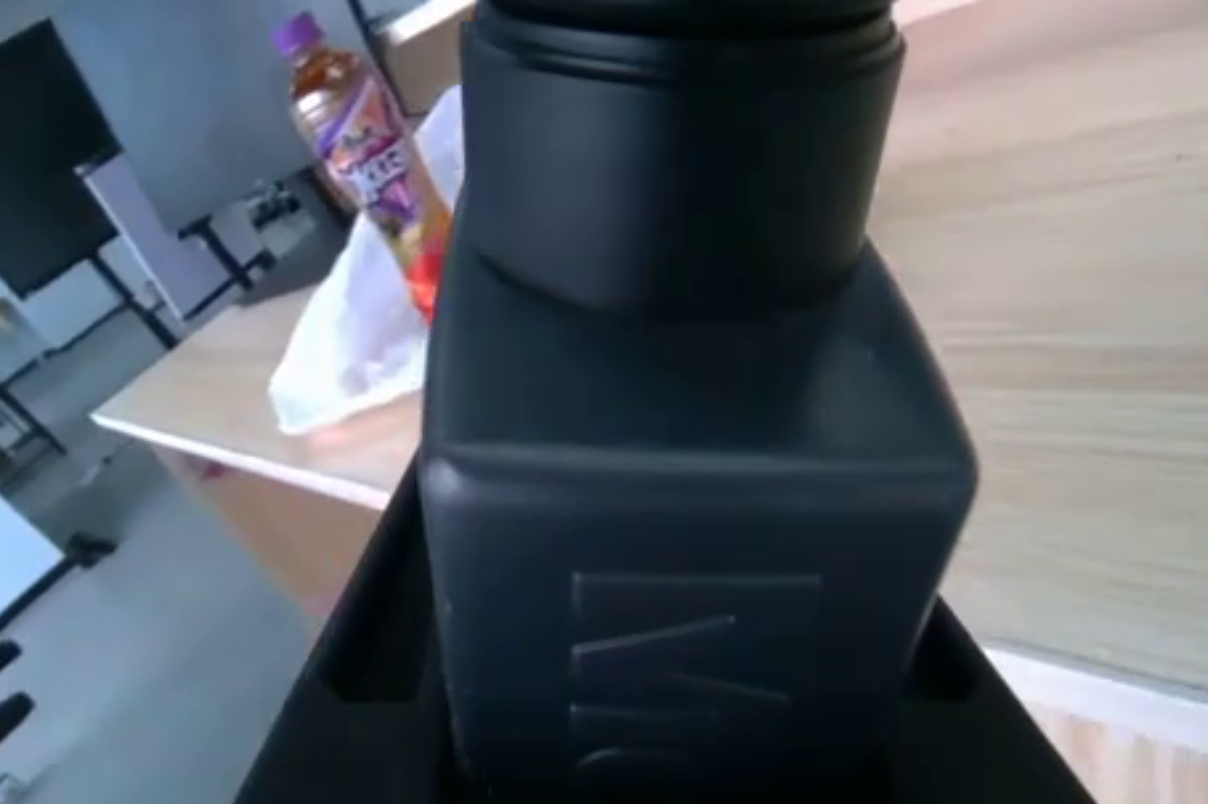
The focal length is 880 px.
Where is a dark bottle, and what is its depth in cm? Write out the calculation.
Position in the image: (699, 476)
Edges: (426, 412), (957, 412)
Size in the image = 957 - 426 = 531 px
Actual size: about 3.6 cm
Depth = focal length * actual size / size in the image = 880 * 3.6 / 531 = 6.0 cm
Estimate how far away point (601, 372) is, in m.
0.061
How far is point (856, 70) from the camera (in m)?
0.056
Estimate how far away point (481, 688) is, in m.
0.067
